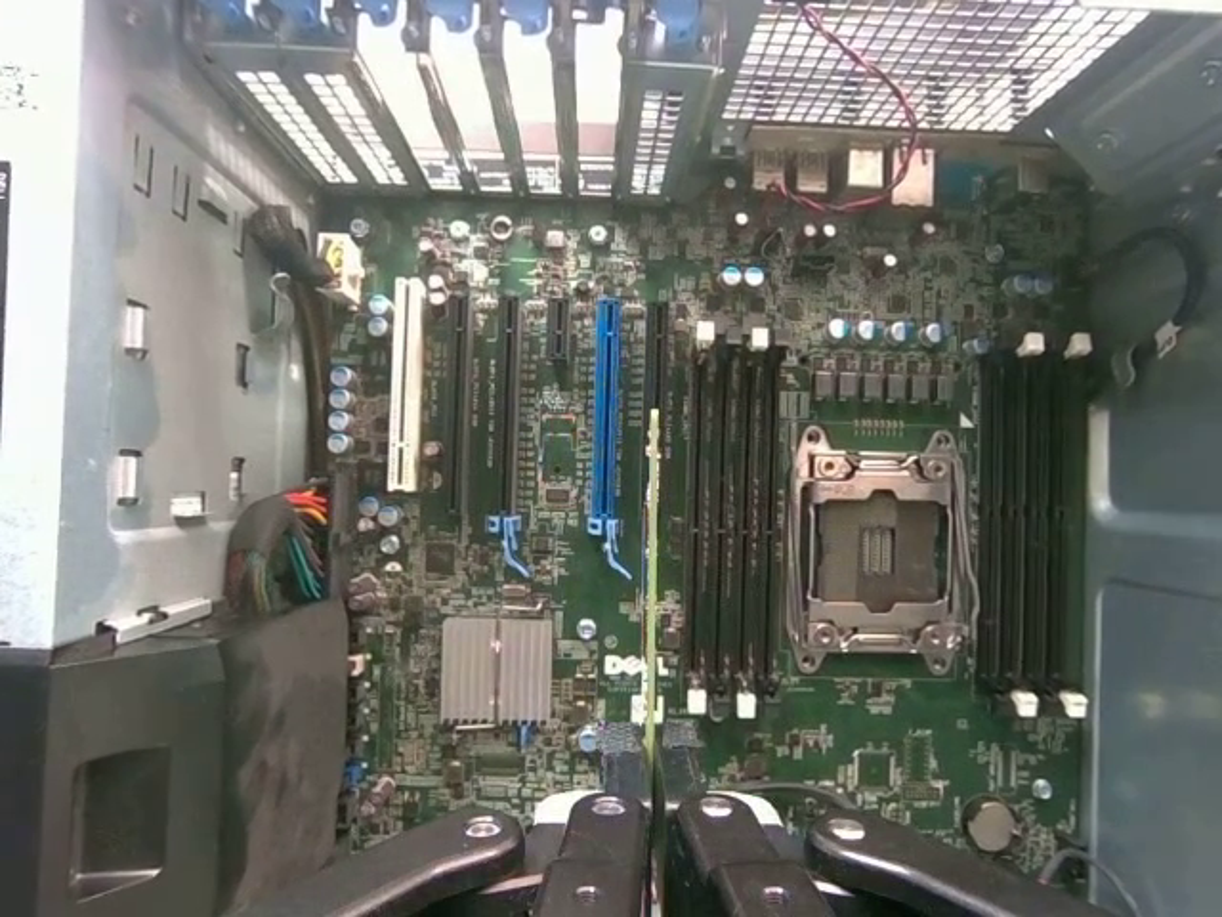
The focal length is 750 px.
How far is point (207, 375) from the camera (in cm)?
23.0
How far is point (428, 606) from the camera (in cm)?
31.2
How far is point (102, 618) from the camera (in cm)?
18.2
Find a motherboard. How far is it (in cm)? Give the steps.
Pixel: (799, 352)
Edges: (356, 506), (1073, 516)
Size in the image = √((1073 - 356)² + (516 - 506)²) = 717 px
Actual size ≈ 30.3 cm
Distance = focal length · actual size / size in the image = 750 · 30.3 / 717 = 31.7 cm
